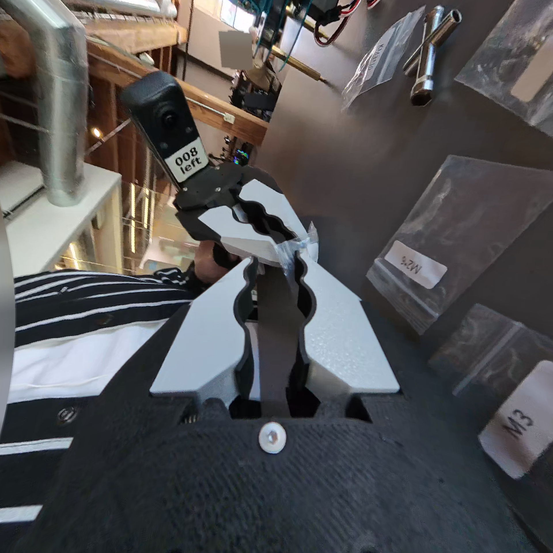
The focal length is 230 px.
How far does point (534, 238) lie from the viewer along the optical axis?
0.07 metres

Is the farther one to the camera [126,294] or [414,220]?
[126,294]

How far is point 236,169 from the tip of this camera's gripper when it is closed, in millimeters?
126

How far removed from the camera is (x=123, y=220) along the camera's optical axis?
4.39m

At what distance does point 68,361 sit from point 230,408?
0.14m

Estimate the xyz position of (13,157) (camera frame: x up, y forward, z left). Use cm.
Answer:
(147.5, 287.3, 325.8)

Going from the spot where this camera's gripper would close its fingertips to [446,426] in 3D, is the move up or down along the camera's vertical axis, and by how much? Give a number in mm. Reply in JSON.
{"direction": "down", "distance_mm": 49}

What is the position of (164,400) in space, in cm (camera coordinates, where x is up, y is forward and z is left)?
(-3.3, 6.1, 3.0)

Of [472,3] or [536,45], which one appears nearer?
[536,45]

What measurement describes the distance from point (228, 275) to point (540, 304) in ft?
0.35

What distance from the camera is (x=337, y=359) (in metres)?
0.07

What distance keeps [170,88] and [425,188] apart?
0.19 metres

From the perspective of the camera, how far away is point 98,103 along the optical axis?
3.89 metres

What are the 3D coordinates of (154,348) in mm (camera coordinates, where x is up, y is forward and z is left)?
(-24, 75, 40)

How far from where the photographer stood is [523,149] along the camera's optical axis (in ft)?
0.24

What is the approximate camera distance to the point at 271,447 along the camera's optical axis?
2.10 inches

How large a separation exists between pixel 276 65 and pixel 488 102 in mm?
2939

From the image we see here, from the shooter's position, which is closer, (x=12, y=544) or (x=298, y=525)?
(x=298, y=525)

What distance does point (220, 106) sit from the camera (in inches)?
115.04

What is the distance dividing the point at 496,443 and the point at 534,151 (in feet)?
0.28

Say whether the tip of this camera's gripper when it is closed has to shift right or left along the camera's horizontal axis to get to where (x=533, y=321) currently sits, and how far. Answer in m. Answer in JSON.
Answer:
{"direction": "right", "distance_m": 0.071}

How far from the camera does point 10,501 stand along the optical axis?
132 millimetres

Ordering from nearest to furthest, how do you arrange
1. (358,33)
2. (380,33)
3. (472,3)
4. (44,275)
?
(472,3) → (380,33) → (358,33) → (44,275)

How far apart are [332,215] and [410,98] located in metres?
0.07

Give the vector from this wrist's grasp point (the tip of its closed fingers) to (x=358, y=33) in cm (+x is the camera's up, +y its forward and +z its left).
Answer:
(19.3, 4.4, -7.1)

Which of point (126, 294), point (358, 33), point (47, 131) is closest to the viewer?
point (358, 33)

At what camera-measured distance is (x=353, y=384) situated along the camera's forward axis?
6.5 centimetres
